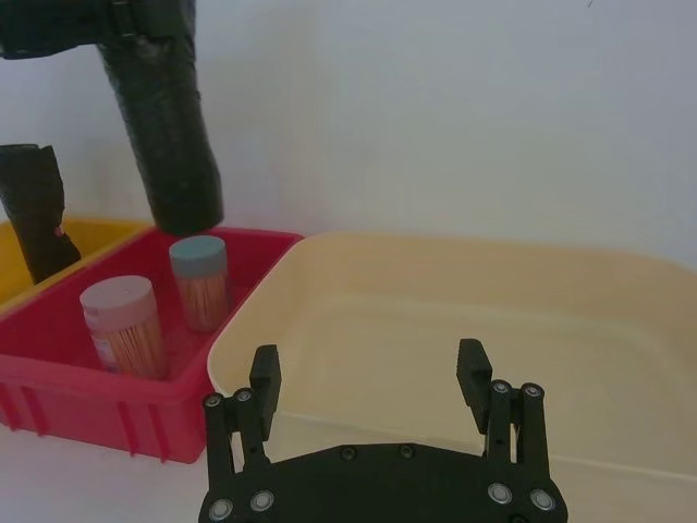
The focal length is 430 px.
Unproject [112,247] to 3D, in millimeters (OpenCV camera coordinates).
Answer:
(-236, -13, 427)

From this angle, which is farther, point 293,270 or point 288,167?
point 288,167

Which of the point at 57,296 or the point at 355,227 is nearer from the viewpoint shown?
the point at 57,296

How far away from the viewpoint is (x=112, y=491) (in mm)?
266

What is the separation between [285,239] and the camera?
0.452 m

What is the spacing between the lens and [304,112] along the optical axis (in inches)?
16.41

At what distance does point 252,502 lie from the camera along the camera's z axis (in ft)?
0.325

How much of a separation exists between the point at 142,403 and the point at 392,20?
35.2 centimetres

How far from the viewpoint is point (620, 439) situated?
30.2 centimetres

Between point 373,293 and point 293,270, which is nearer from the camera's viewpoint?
point 293,270

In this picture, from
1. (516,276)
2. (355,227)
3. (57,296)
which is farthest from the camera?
(355,227)

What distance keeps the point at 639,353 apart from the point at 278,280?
332 millimetres

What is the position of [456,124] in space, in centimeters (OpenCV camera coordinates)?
(9.9, -12.4, 39.2)

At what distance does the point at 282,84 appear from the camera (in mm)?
410

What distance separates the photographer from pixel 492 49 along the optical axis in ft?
1.187

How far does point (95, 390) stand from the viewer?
0.819 ft

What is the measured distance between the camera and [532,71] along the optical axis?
0.363m

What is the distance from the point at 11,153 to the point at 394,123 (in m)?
0.357

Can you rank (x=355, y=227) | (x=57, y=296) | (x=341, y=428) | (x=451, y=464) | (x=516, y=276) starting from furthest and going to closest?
(x=355, y=227) > (x=516, y=276) > (x=57, y=296) > (x=341, y=428) > (x=451, y=464)

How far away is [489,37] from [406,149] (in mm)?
116

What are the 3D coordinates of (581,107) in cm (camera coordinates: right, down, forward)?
(20.0, -13.2, 36.7)

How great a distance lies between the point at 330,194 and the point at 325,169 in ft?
0.087

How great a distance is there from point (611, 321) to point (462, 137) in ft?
0.755
